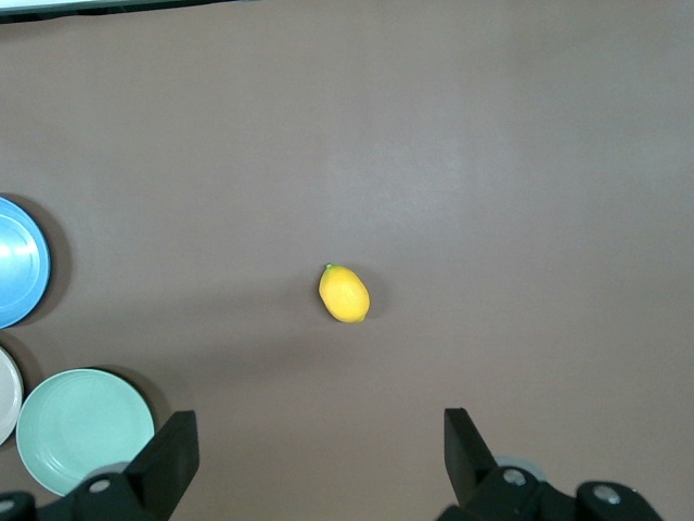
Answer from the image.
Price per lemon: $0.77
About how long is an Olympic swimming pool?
50 metres
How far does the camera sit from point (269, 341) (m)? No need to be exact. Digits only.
0.63
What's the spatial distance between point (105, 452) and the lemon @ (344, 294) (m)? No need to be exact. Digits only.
0.44
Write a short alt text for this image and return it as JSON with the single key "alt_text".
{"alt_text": "A yellow lemon on a plain surface, with round dishes at the left and black gripper fingers at the bottom."}
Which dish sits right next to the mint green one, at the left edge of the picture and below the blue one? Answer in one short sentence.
A white dish, partly out of view, is right next to it.
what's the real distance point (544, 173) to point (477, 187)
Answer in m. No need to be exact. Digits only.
0.10
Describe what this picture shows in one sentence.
A robot gripper's black fingers reach in from the bottom over a plain grey-brown surface with a lemon near the middle and several round dishes on the left.
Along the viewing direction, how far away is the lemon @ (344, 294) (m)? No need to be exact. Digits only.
0.58
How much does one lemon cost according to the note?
$0.77 per lemon
